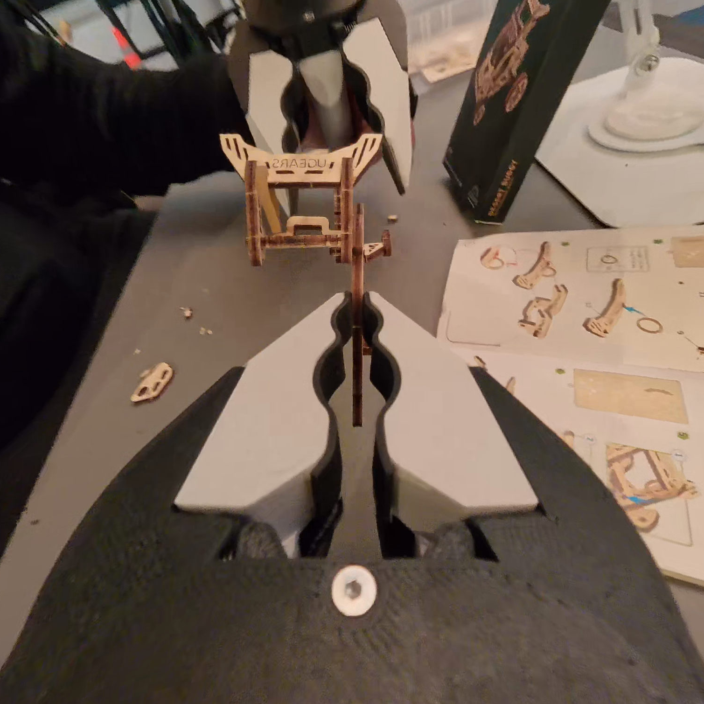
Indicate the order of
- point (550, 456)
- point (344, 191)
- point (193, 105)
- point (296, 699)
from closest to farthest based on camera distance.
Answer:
point (296, 699), point (550, 456), point (344, 191), point (193, 105)

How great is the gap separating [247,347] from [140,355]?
0.312 feet

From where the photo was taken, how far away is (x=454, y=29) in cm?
40.2

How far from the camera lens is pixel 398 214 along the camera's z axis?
0.310m

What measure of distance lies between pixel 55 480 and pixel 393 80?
0.307 m

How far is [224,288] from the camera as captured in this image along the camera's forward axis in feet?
1.042

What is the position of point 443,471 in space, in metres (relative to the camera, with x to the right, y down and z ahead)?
(0.017, 0.022, 0.071)

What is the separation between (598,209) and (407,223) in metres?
0.133

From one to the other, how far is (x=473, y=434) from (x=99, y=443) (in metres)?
0.260

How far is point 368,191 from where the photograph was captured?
1.137ft

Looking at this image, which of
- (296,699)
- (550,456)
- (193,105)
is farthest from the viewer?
(193,105)

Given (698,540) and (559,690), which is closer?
(559,690)

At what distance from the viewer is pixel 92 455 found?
9.73 inches

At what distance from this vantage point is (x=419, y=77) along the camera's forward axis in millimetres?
447

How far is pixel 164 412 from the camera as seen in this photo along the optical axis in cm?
25.2

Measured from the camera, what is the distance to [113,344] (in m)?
0.314

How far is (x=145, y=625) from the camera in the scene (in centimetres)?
4.8

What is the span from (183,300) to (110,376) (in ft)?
0.267

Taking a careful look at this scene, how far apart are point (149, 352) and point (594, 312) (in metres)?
0.301

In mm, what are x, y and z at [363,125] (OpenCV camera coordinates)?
(8, -153, 244)

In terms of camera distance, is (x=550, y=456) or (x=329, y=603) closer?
(x=329, y=603)

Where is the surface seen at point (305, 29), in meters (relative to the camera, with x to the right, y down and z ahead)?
(-0.026, -0.183, 0.202)
